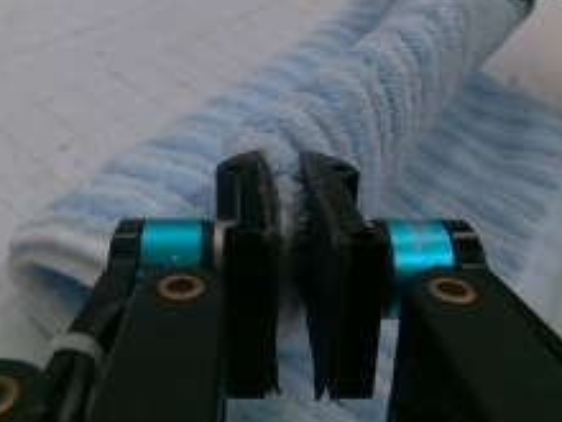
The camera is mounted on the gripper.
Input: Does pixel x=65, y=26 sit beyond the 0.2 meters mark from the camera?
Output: Yes
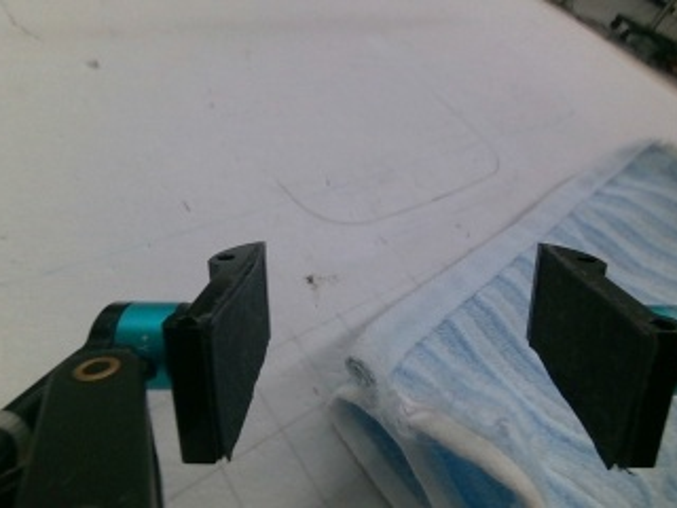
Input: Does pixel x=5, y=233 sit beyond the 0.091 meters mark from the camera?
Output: Yes
